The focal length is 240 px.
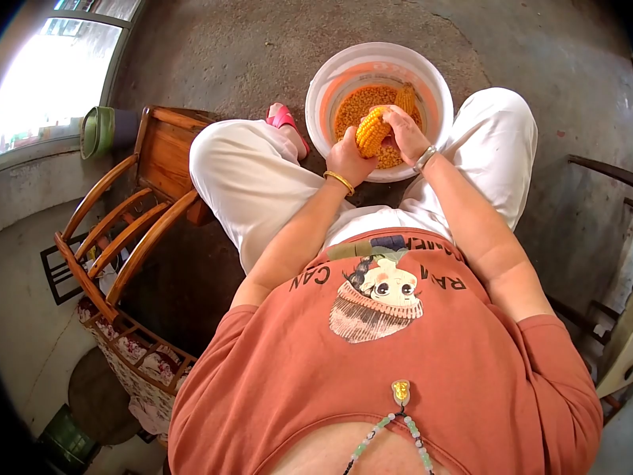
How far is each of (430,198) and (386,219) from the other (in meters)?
0.108

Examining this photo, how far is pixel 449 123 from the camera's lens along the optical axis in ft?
1.323

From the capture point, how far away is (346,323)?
0.214m

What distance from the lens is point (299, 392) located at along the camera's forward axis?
0.164 m

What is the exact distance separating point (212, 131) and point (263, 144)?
10.6cm

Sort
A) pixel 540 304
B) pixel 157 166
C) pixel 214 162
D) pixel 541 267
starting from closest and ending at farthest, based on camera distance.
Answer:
pixel 540 304
pixel 214 162
pixel 157 166
pixel 541 267

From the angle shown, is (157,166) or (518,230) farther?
(518,230)

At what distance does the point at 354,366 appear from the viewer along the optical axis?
18.1cm

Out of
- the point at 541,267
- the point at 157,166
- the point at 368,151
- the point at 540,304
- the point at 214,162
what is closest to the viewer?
the point at 540,304

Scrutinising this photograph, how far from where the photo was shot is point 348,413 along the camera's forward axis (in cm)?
14.6

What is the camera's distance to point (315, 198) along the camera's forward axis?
413 millimetres

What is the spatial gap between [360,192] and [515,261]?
0.618m

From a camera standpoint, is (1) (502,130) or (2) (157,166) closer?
(1) (502,130)

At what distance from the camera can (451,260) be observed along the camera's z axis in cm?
28.5

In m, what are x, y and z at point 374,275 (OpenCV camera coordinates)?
(0.064, 0.042, 0.266)

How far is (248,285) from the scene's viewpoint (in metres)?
0.348

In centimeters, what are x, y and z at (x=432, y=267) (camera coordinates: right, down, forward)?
(13.8, 3.6, 26.7)

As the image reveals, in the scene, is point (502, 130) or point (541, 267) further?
point (541, 267)

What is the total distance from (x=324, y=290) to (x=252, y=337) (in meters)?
0.096

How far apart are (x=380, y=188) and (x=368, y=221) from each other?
1.522 ft

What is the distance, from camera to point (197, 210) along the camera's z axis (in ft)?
2.022

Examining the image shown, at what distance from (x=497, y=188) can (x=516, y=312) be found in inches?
7.81

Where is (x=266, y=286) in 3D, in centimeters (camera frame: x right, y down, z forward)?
(-7.4, 7.0, 34.3)
